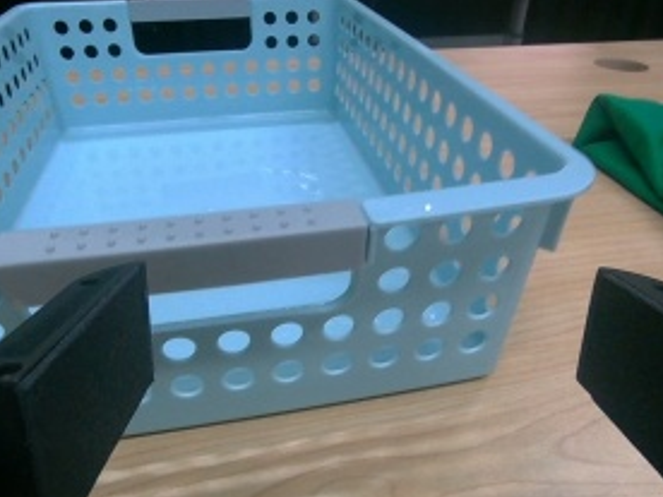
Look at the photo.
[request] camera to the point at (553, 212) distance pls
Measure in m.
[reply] It's about 0.142 meters away.
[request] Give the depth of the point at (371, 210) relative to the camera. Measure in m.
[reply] Roughly 0.120 meters from the viewpoint.
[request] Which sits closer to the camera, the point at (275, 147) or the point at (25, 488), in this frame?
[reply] The point at (25, 488) is nearer.
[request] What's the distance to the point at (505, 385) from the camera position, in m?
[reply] That's 0.186 meters.
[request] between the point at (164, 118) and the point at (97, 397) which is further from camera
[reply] The point at (164, 118).
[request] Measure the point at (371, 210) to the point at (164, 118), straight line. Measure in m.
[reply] Just about 0.296 meters.
